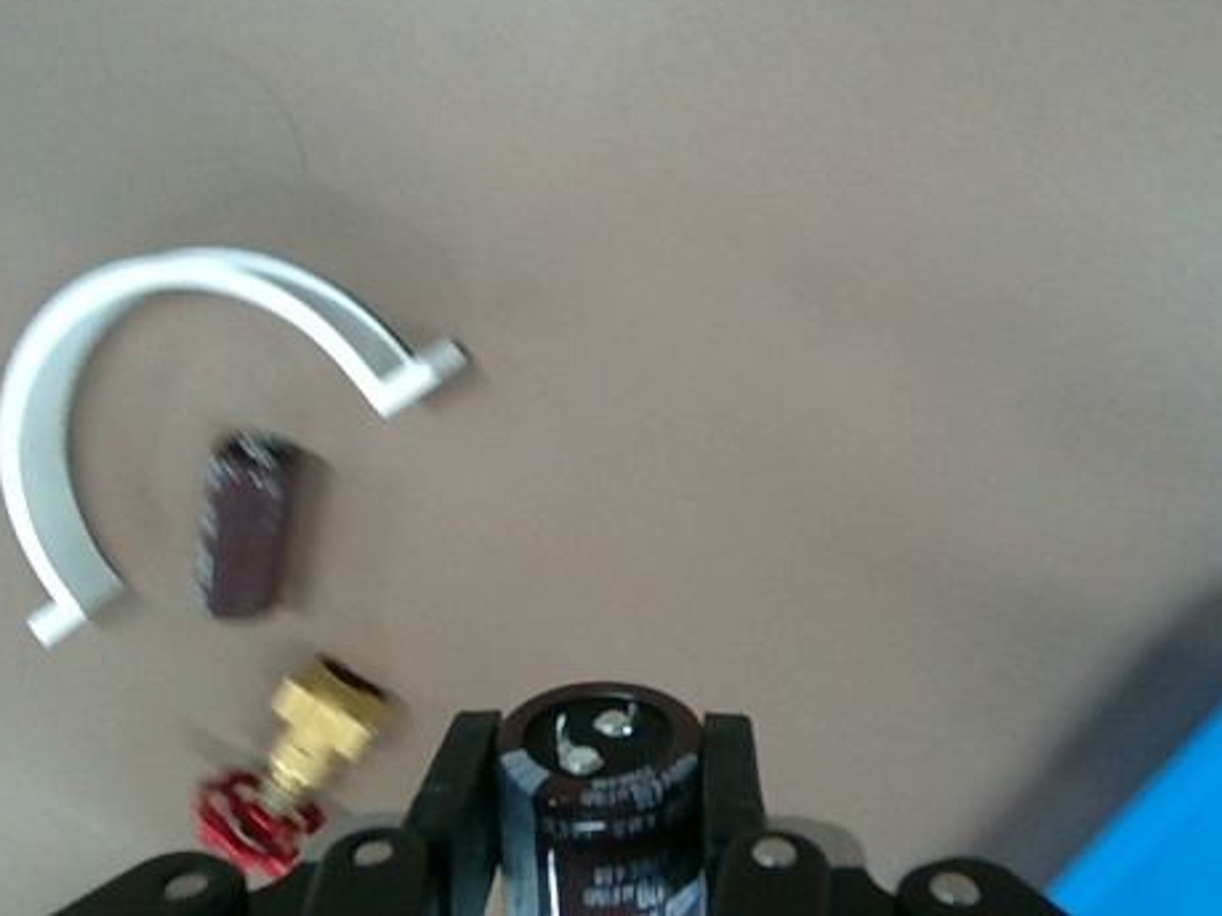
Dragging the mouse pointer from the dark brown electrolytic capacitor at x=600, y=888 to the small brown capacitor at x=246, y=528 in this image, which way would it move, left or right?
left
In image terms, which way, left or right, should the gripper shift to go from the dark brown electrolytic capacitor at x=600, y=888 over to the small brown capacitor at x=246, y=528?
left
Which statement about distance from the camera is true: the dark brown electrolytic capacitor at x=600, y=888 is nearer or the small brown capacitor at x=246, y=528 is nearer?
the dark brown electrolytic capacitor is nearer
